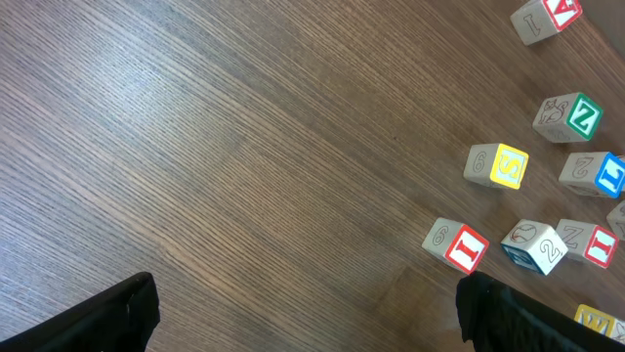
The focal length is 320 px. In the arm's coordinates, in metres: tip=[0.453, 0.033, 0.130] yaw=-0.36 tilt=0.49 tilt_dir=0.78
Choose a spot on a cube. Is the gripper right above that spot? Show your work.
Cube: pixel (532, 244)
Where the gripper would land: (269, 219)
Offset right in the image ~ 0.208 m
Offset up in the image ~ -0.021 m
Image right, in the arm's axes = (cos(yaw), sin(yaw)) = (cos(-0.36), sin(-0.36)) = (0.936, -0.352)
Image up, in the arm's axes = (-sin(yaw), cos(yaw)) = (0.352, 0.936)
Move = offset right * image right + offset up * image up = 0.208 * (0.936, -0.352) + (-0.021) * (0.352, 0.936) = (0.187, -0.093) m
Target = tip + move = (0.453, 0.033) + (0.187, -0.093) = (0.640, -0.060) m
Distance to move = sqrt(0.187**2 + (-0.093)**2) = 0.209 m
Lined up (within 0.02 m)? 0.209 >= 0.02, so no
